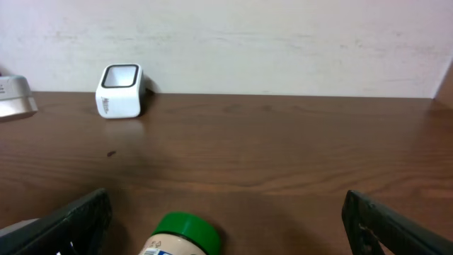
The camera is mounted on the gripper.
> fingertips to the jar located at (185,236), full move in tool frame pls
0.034 metres to the left, 0.095 metres down and 0.067 metres forward
